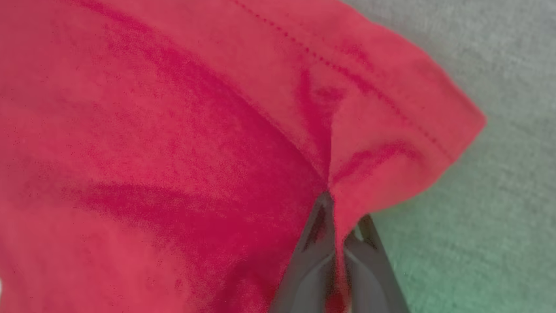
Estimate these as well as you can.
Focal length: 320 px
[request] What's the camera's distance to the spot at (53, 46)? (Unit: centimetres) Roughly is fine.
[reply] ~13 centimetres
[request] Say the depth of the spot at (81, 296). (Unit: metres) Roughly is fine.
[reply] ~0.12 metres
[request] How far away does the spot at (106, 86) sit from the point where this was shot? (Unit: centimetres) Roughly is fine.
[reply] ~13 centimetres
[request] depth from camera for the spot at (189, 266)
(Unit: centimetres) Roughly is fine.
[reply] ~11 centimetres
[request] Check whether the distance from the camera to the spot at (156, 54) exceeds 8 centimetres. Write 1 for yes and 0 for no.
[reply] 1
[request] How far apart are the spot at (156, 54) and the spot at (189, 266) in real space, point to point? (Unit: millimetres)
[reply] ~75 millimetres
